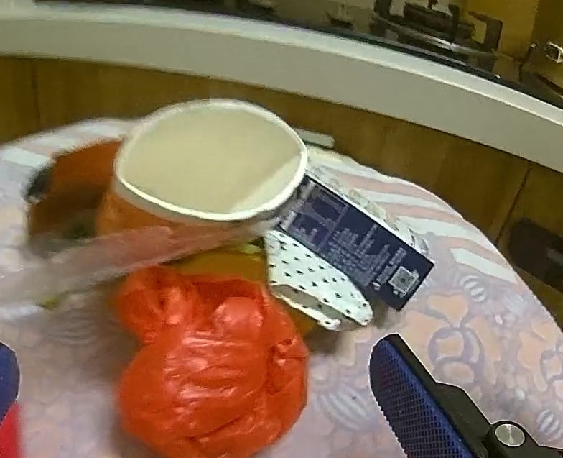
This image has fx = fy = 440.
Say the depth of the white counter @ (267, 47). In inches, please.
15.8

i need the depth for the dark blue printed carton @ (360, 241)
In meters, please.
0.260

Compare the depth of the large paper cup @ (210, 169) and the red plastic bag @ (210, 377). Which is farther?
large paper cup

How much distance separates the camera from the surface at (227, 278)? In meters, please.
0.197

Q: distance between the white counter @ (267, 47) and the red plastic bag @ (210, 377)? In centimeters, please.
33.1

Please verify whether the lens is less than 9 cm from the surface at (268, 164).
No

